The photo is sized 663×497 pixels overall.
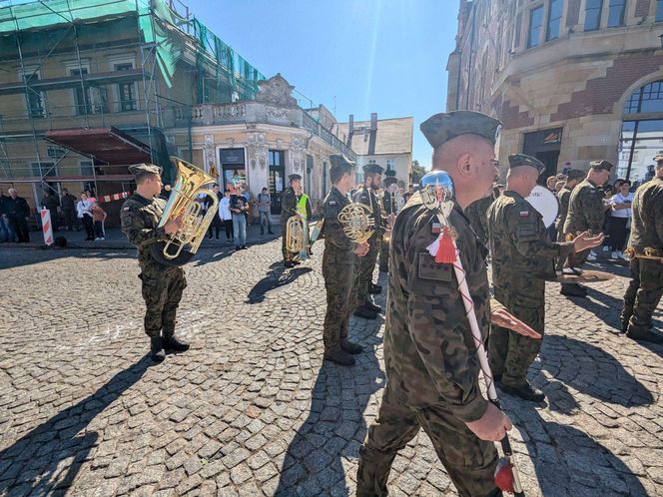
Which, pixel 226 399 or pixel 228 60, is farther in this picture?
pixel 228 60

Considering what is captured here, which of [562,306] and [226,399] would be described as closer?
[226,399]

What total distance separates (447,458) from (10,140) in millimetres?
27203

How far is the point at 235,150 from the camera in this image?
16.6 m

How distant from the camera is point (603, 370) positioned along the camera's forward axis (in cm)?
358

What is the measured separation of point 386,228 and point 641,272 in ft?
11.4

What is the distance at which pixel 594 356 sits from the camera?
3.86 m

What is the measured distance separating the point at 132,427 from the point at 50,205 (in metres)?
15.8

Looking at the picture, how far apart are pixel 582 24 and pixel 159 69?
58.8 feet

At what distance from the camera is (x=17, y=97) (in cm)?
1900

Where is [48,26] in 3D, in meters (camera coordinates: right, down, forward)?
(-13.90, -10.91, 15.34)

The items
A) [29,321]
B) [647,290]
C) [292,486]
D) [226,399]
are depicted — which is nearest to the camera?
[292,486]

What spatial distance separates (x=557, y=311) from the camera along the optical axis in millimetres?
5285

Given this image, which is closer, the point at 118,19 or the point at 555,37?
the point at 555,37

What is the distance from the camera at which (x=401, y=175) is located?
40.3 meters

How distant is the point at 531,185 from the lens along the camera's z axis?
3.11 m

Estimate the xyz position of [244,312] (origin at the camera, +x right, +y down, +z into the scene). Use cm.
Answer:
(-149, 110, 532)

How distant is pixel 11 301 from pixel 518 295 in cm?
853

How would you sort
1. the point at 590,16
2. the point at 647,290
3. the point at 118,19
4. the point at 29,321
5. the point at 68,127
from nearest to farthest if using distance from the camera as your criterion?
the point at 647,290 → the point at 29,321 → the point at 590,16 → the point at 118,19 → the point at 68,127

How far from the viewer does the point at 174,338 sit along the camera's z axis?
4.12m

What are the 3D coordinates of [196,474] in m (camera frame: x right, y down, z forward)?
(-1.01, 1.68, 2.33)

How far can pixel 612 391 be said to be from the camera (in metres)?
3.22

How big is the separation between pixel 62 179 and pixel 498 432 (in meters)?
18.5
